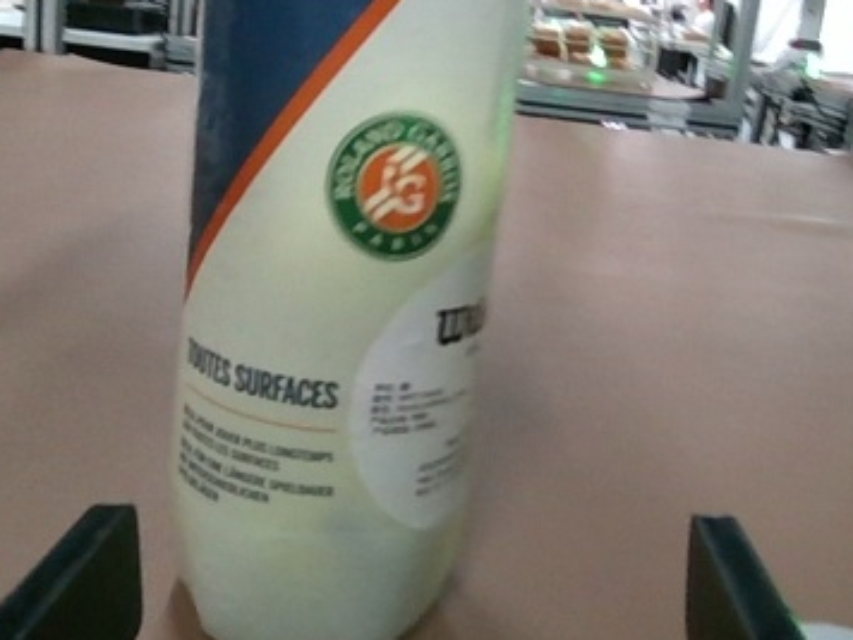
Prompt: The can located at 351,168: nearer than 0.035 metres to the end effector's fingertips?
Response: nope

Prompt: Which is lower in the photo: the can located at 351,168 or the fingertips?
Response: the fingertips

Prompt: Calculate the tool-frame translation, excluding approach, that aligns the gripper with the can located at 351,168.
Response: 0.014 metres to the left, then 0.069 metres up

